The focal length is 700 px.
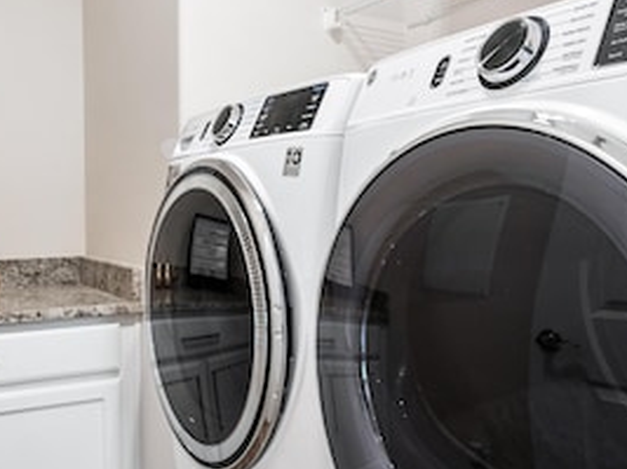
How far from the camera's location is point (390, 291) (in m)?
0.88

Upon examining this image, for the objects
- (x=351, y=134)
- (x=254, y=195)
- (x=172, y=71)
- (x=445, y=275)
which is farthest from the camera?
(x=172, y=71)

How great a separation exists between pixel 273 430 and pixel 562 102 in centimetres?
68

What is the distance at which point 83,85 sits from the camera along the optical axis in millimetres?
2563

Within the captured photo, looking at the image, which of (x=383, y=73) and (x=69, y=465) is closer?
(x=383, y=73)

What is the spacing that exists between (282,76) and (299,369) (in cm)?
110

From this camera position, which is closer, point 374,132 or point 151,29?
point 374,132

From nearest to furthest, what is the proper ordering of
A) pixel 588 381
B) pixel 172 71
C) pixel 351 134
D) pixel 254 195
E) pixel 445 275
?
1. pixel 588 381
2. pixel 445 275
3. pixel 351 134
4. pixel 254 195
5. pixel 172 71

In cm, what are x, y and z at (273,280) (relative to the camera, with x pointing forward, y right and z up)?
(110, -7, -7)

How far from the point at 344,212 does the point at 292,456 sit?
40 cm

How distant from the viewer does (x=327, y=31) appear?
203cm

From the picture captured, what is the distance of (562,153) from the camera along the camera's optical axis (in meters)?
0.67

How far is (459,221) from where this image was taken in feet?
2.63

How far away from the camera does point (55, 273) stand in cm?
251

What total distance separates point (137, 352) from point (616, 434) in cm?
158

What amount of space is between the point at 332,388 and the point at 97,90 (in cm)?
180

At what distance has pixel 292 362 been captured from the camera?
1.08m

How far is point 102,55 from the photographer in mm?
2358

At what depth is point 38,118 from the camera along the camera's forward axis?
2502mm

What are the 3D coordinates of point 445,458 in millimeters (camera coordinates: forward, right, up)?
(837, 150, -259)

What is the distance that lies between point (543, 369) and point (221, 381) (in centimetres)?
67

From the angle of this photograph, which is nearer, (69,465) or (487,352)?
(487,352)

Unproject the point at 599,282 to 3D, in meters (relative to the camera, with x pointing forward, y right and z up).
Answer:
(0.66, 0.26, -0.04)
